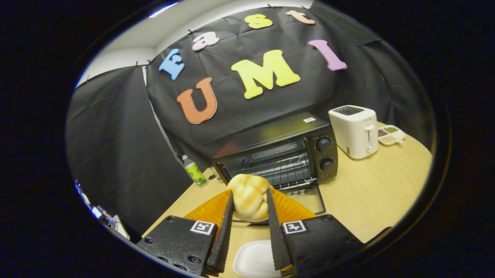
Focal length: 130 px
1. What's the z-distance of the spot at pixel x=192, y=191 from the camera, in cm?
roughly 53.3 cm
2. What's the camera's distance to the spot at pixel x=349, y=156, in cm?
roughly 34.9 cm
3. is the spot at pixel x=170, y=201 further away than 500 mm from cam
yes
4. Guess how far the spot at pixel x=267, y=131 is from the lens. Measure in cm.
roughly 38.5 cm
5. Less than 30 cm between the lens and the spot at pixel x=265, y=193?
yes
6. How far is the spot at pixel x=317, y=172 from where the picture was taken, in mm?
roughly 282 mm
